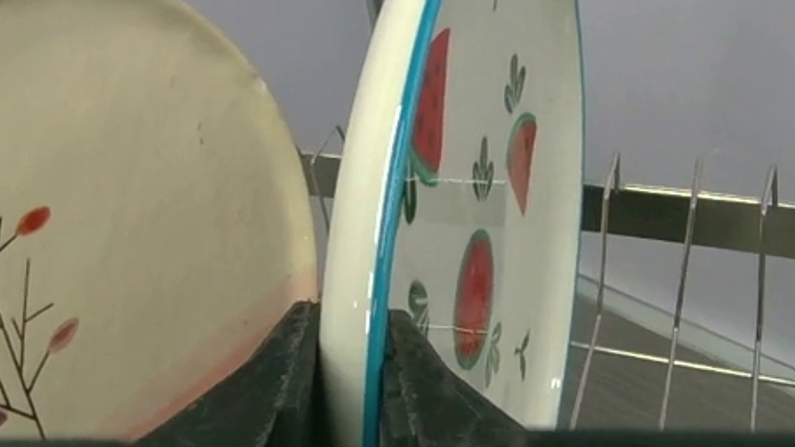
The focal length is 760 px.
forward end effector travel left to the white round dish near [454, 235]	1.7 in
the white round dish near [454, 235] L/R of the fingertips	right
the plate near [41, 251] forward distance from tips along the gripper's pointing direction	2.3 in
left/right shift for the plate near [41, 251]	3.7 in left
